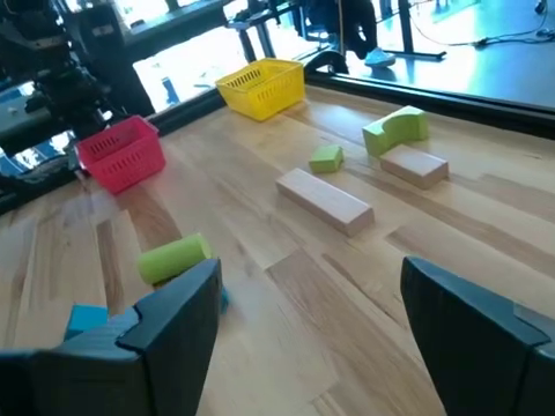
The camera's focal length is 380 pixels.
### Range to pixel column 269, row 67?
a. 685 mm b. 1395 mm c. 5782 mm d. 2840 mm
a. 685 mm

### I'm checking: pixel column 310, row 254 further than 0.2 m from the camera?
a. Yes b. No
a. Yes

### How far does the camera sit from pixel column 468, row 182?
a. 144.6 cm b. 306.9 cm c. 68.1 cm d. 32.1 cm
d. 32.1 cm

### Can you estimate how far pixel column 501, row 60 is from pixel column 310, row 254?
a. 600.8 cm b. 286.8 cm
b. 286.8 cm

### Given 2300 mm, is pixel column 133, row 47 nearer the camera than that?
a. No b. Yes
b. Yes

